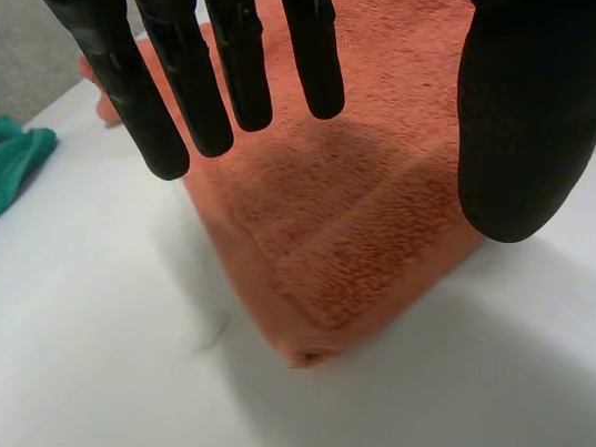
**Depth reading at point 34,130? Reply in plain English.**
Along the camera's viewing axis, point 34,130 is 384 mm out.

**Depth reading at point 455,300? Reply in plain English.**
Along the camera's viewing axis, point 455,300 is 120 mm out.

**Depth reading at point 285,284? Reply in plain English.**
Along the camera's viewing axis, point 285,284 is 142 mm out.

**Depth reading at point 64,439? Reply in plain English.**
Along the camera's viewing axis, point 64,439 is 155 mm out.

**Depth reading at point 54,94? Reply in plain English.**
Along the camera's viewing axis, point 54,94 is 592 mm out.

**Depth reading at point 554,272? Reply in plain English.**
Along the camera's viewing axis, point 554,272 is 112 mm out.

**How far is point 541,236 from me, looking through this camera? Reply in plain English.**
Point 541,236 has a depth from the camera of 120 mm.

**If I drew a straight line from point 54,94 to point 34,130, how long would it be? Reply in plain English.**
The actual distance between point 54,94 and point 34,130 is close to 249 mm.

